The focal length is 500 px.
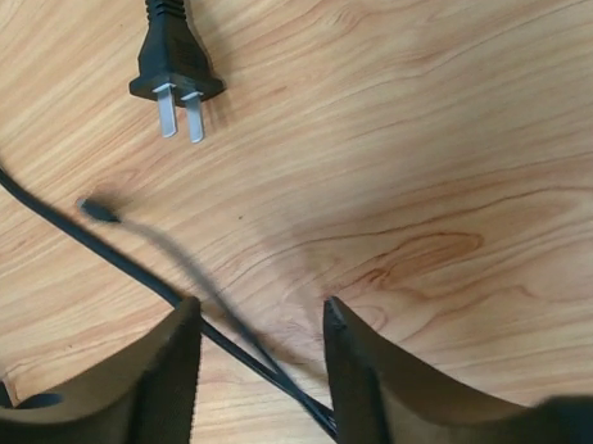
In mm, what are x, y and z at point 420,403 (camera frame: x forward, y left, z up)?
(75, -19, -28)

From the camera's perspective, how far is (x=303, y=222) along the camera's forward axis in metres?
0.17

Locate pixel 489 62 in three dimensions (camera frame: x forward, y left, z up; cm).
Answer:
(13.6, -5.1, 4.2)

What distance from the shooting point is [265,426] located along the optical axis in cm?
18.3

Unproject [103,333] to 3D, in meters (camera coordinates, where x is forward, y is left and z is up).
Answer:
(0.215, 0.086, -0.050)

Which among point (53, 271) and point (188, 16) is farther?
point (53, 271)

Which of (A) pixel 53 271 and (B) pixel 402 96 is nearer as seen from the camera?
(B) pixel 402 96

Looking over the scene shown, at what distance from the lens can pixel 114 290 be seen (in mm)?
208

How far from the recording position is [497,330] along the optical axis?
0.471ft

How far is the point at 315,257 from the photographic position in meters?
0.17

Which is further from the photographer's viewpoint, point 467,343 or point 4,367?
point 4,367

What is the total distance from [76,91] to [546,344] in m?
0.19

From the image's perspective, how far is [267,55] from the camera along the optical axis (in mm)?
163

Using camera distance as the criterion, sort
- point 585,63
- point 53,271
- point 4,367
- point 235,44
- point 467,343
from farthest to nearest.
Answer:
point 4,367, point 53,271, point 235,44, point 467,343, point 585,63

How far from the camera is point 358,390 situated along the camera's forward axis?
101mm

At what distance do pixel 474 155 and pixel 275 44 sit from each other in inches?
2.79

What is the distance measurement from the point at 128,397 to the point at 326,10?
0.408ft

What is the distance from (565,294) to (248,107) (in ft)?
0.36

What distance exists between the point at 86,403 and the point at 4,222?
200 millimetres

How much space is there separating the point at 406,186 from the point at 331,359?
0.181 feet

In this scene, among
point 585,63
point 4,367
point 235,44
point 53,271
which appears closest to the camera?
point 585,63

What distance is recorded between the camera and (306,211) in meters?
0.16

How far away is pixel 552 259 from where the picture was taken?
5.33 inches
